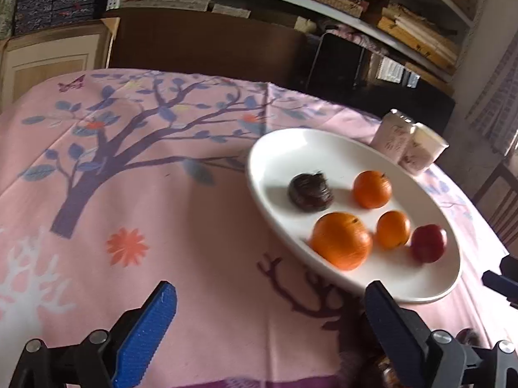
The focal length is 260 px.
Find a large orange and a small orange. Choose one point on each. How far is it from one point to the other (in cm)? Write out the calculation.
Large orange: at (341, 238), depth: about 17.4 cm
Small orange: at (371, 189), depth: about 26.1 cm
Offset in the image plane: about 7.5 cm
Depth offset = 26.1 - 17.4 = 8.7 cm
Straight-line distance = sqrt(offset in the image plane^2 + depth offset^2) = sqrt(7.5^2 + 8.7^2) = 11.5 cm
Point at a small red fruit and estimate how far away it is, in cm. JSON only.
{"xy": [429, 240], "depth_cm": 22.2}
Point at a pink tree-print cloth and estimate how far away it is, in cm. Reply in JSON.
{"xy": [106, 185], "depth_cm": 19.7}
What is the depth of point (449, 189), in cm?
42.1
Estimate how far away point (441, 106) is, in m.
1.166
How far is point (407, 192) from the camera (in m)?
0.321
